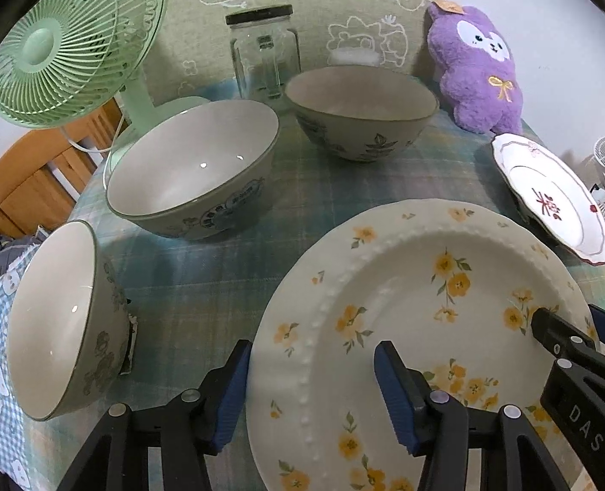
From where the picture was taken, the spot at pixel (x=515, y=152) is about 21.1 centimeters away.
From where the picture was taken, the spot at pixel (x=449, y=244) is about 13.2 centimeters away.
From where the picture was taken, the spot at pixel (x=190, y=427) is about 5.7 centimeters away.
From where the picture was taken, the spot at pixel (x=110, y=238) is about 21.2 centimeters away.
